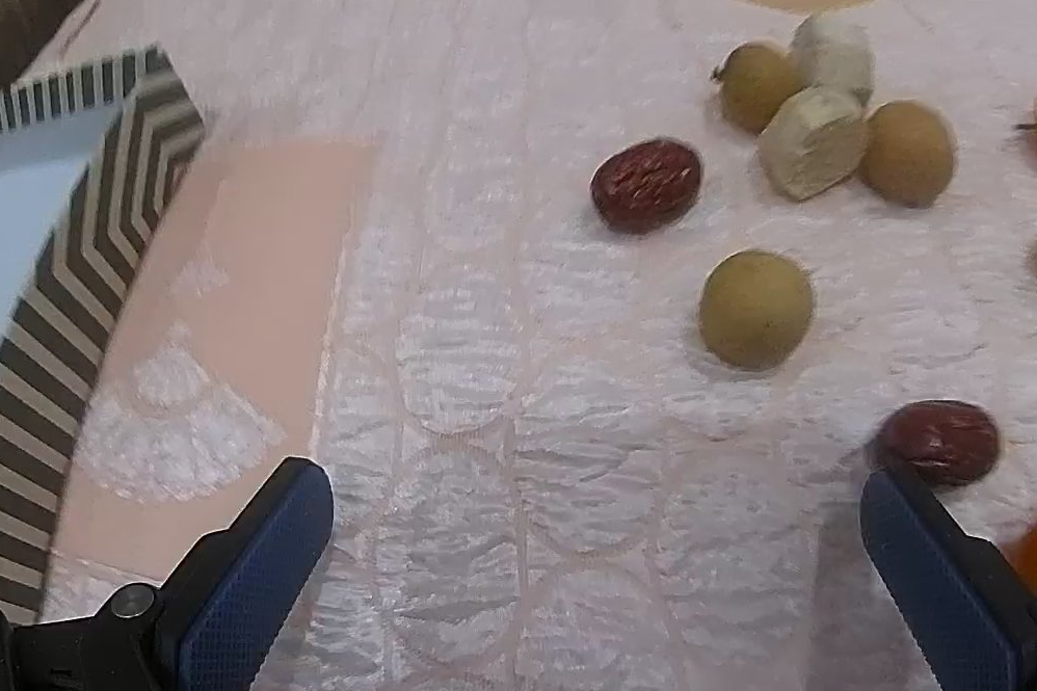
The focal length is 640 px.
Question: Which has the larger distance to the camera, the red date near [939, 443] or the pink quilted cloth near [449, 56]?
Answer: The pink quilted cloth.

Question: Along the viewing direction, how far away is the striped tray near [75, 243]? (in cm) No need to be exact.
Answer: Approx. 13 centimetres.

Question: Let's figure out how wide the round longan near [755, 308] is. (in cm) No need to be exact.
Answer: Approx. 2 centimetres.

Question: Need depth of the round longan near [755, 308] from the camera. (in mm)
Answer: Approx. 123 millimetres.

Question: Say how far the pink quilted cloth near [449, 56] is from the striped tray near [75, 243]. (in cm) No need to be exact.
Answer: Approx. 14 centimetres.

